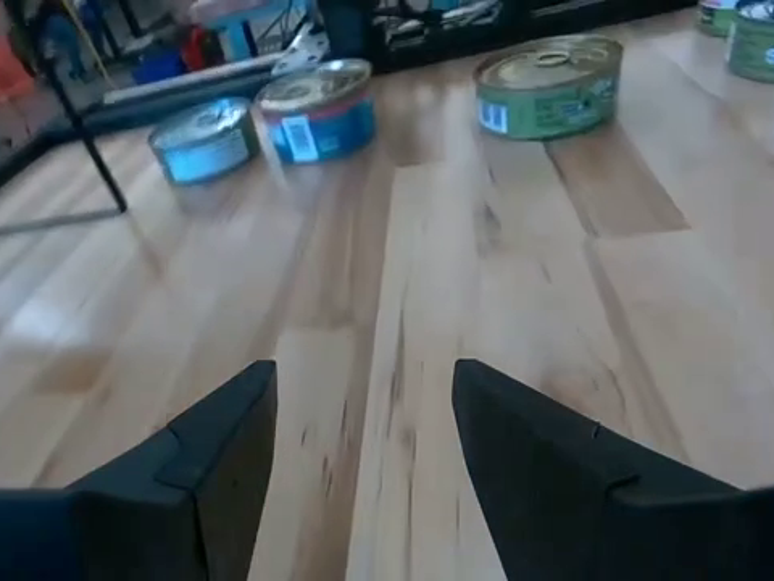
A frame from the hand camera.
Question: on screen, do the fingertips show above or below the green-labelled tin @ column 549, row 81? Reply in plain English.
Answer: In the image, the fingertips are below the green-labelled tin @ column 549, row 81.

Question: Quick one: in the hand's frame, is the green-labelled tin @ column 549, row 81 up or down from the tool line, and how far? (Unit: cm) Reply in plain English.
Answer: The up/down offset of the green-labelled tin @ column 549, row 81 from the tool axis, in the end effector's frame, is 6.9 centimetres up.

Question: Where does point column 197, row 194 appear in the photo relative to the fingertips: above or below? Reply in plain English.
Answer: In the photo, point column 197, row 194 is above the fingertips.

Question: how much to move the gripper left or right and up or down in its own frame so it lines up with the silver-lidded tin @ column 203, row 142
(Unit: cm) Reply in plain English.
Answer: To line the gripper up with the silver-lidded tin @ column 203, row 142 in its own frame, it should move 10.0 centimetres left and 3.0 centimetres up.

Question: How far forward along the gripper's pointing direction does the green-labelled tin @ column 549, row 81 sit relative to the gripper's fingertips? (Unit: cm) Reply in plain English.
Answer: Along the gripper's pointing direction, the green-labelled tin @ column 549, row 81 lies ahead of the fingertips by 22.5 centimetres.

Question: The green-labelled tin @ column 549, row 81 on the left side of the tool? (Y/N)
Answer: N

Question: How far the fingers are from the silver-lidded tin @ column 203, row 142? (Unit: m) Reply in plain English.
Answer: The distance from the fingertips to the silver-lidded tin @ column 203, row 142 is 0.318 metres.

